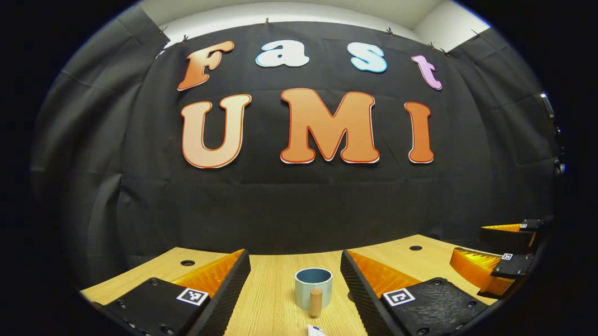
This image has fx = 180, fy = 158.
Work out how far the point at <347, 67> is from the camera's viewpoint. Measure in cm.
66.2 cm
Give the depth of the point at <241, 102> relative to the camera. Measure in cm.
61.9 cm
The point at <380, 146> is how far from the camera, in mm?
647 mm
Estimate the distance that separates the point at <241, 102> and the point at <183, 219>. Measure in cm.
58.1 cm
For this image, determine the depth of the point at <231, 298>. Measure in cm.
7.8 cm
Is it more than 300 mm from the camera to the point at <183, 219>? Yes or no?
yes
